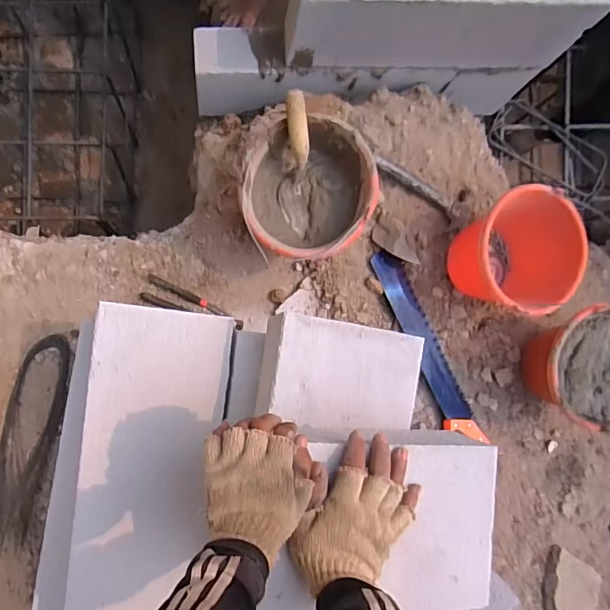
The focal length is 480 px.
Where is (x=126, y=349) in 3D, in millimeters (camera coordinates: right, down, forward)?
(-257, 66, 645)

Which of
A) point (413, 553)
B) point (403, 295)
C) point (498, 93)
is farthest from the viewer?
point (498, 93)

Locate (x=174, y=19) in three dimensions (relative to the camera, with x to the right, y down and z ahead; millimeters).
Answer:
(-502, -1043, 1825)

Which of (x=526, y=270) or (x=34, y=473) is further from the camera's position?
(x=526, y=270)

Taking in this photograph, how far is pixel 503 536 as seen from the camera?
110.3cm

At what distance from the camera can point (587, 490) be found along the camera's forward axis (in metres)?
1.144

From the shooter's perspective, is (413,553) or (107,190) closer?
(413,553)

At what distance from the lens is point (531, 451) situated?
43.88 inches

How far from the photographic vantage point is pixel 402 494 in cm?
52.7

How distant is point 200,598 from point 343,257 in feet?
2.505

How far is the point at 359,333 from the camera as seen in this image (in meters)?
0.651

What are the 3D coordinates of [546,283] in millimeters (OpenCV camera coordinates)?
(497, -36, 1093)

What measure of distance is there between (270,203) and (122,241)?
0.357 metres

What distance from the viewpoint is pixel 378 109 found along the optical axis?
110.4cm

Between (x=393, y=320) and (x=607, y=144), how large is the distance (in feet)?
5.108

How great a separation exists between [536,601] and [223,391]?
94.8 cm

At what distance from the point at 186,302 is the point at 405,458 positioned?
590mm

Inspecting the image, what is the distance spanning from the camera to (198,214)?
1.056m

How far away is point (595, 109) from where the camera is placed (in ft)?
5.565

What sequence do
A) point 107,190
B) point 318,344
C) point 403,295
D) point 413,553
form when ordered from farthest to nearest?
1. point 107,190
2. point 403,295
3. point 318,344
4. point 413,553

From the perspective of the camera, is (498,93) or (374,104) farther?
(498,93)

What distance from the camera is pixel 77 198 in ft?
5.943

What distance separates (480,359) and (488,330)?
7.0 centimetres
